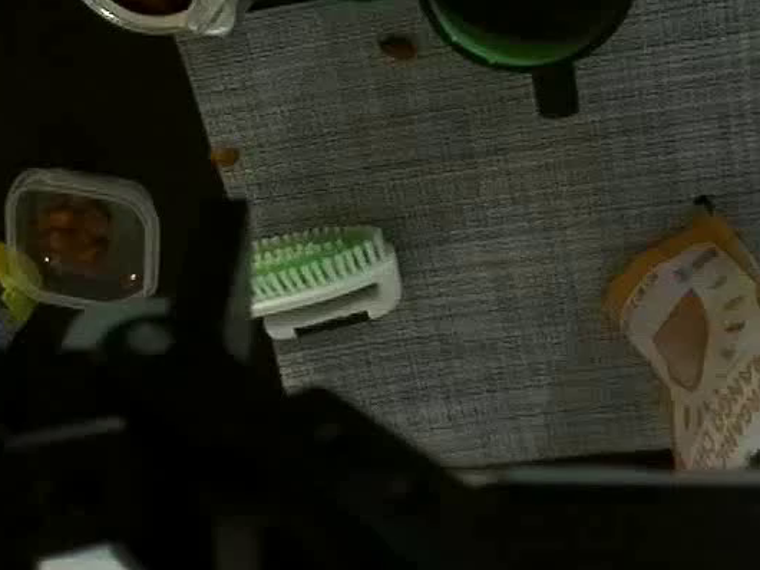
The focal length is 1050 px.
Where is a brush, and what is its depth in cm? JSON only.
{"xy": [334, 280], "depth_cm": 59.1}
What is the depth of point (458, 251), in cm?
61.2
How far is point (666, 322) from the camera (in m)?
0.551
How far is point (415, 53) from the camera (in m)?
0.555
